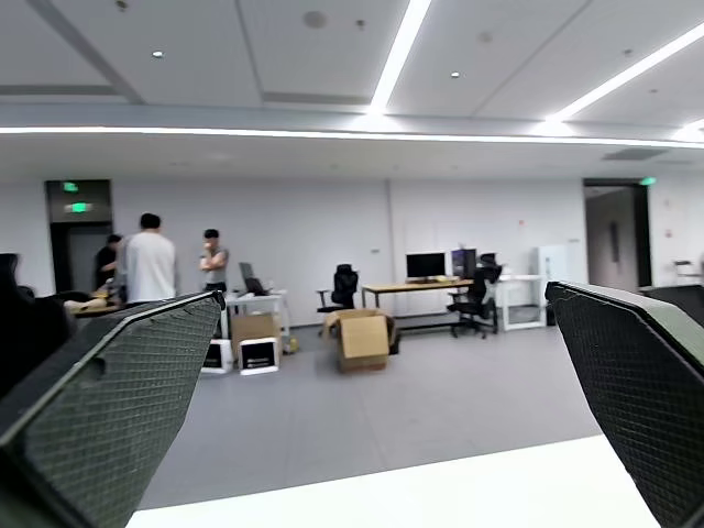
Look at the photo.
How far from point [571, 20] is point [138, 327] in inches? About 109.3 inches, straight-line.
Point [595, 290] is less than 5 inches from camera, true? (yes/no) Yes
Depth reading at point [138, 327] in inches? Estimated at 2.5 inches.
